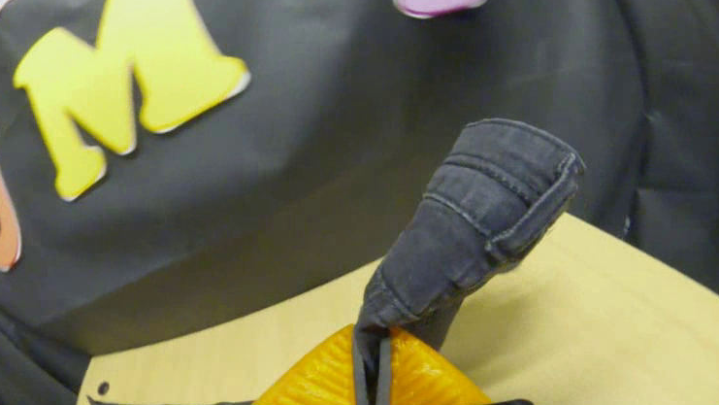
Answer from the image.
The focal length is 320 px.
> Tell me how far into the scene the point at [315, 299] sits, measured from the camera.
The depth is 51.6 cm.
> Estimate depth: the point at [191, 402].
The depth is 34.9 cm.
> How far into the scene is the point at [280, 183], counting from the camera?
Close to 43.0 cm.
